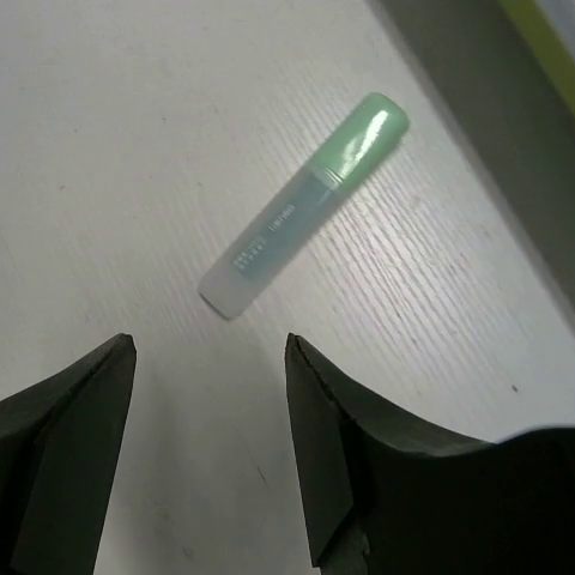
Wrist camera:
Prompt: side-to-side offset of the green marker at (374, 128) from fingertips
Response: right by 6.7 centimeters

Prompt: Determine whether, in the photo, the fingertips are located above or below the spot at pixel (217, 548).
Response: above

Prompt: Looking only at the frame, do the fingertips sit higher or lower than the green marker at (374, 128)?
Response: lower

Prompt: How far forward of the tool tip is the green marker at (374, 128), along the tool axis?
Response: 9.9 centimeters

